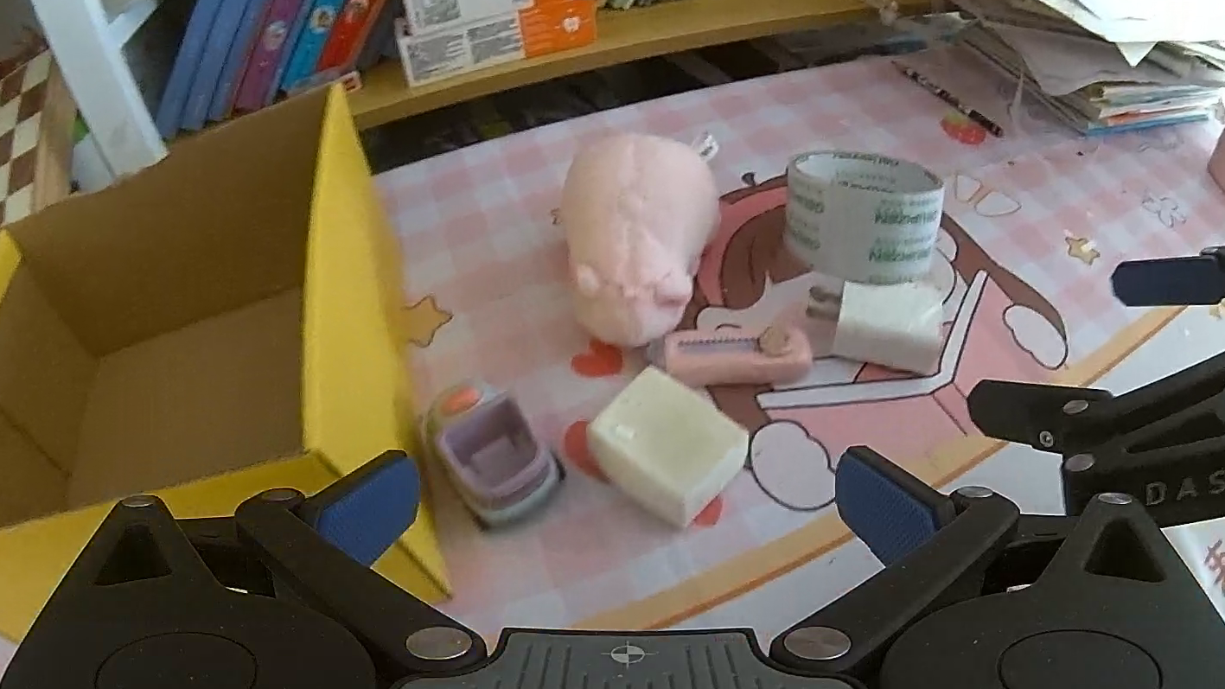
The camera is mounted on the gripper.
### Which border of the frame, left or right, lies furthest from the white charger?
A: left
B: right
A

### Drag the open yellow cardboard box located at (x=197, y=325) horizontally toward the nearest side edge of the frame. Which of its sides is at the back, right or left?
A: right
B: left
A

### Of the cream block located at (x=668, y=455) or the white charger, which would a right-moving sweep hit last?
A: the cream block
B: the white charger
B

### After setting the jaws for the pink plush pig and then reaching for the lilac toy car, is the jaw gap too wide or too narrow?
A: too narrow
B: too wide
B

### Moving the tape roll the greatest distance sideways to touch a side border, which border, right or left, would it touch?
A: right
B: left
B

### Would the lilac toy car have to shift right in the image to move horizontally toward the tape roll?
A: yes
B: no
A

